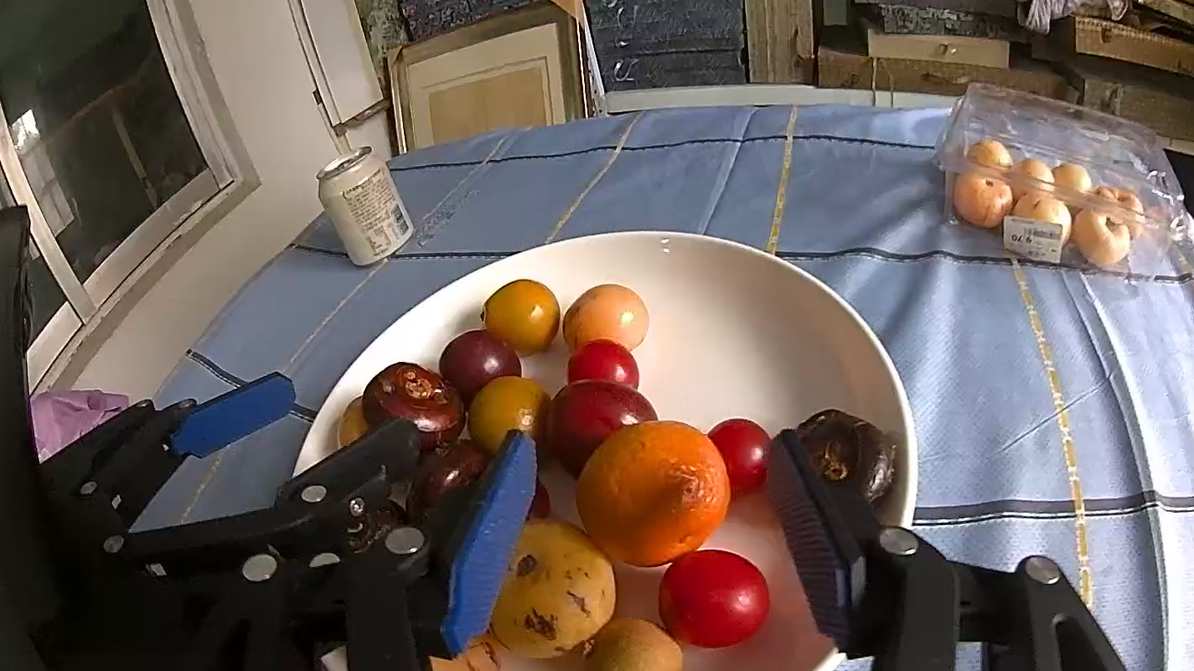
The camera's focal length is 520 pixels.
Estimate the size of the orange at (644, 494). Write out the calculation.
Real size: about 4.5 cm
Edge pixels: (583, 523), (722, 459)
Apparent size = sqrt((722 - 583)^2 + (523 - 459)^2) = 153 px
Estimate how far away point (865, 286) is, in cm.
26.3
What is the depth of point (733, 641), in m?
0.127
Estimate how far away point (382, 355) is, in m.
0.243
